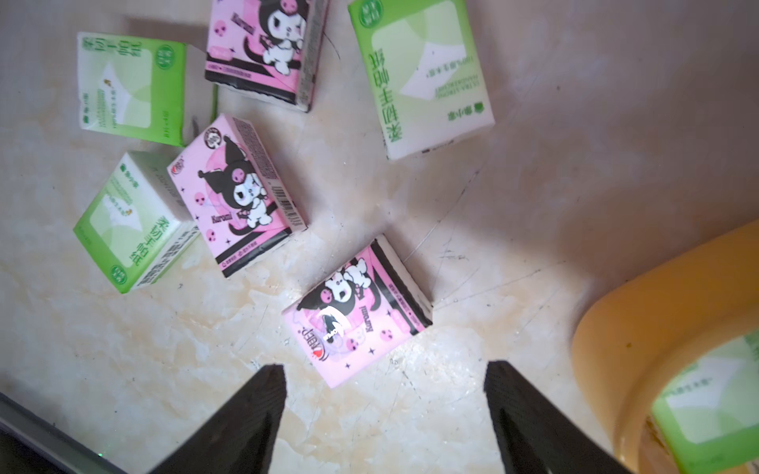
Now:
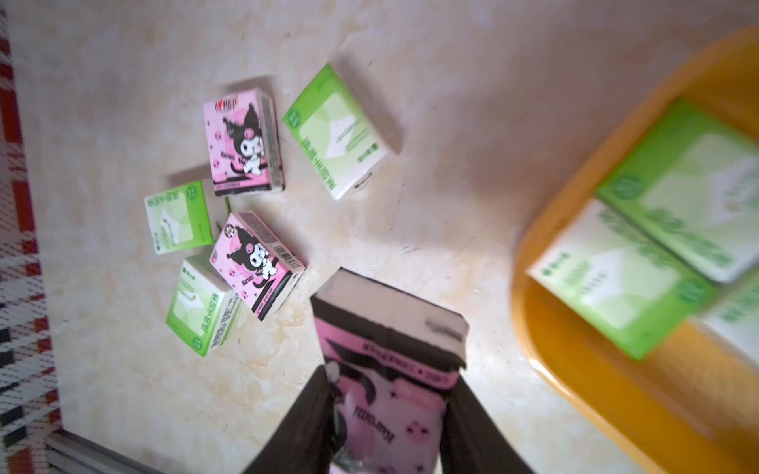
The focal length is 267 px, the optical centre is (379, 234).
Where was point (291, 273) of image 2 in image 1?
[290, 230]
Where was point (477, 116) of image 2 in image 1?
[607, 124]
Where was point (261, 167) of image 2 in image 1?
[291, 65]
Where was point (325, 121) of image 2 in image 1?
[419, 37]
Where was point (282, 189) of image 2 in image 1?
[307, 110]
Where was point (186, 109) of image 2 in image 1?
out of view
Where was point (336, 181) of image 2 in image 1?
[404, 132]
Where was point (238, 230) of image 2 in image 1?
[228, 143]
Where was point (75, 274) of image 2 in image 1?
out of view
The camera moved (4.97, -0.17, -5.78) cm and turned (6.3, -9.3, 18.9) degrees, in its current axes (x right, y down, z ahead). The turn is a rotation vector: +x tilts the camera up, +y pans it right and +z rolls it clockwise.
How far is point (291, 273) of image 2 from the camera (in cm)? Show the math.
Same point in image 1: (290, 230)
Lens distortion: small
With the camera's turn undone = (290, 230) rotated by (-6.3, 9.3, -18.9) degrees = (343, 280)
Disparity in x = 343 - 291 = 52 px
Pixels from centre = 343 - 379 = -36 px
Depth = (focal length · move right - pixels from centre · move ahead) / disparity = (267 · 4.97 - (-36) · (-5.78)) / 52 = (1326.99 - 208.08) / 52 = 1118.91 / 52 = 21.5 cm
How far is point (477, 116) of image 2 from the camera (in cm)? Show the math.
Same point in image 1: (607, 124)
Lens distortion: small
With the camera's turn undone = (607, 124) rotated by (-6.3, 9.3, -18.9) degrees = (625, 62)
Disparity in x = 625 - 477 = 148 px
Pixels from centre = 625 - 379 = 246 px
Depth = (focal length · move right - pixels from centre · move ahead) / disparity = (267 · 4.97 - 246 · (-5.78)) / 148 = (1326.99 - (-1421.88)) / 148 = 2748.87 / 148 = 18.6 cm
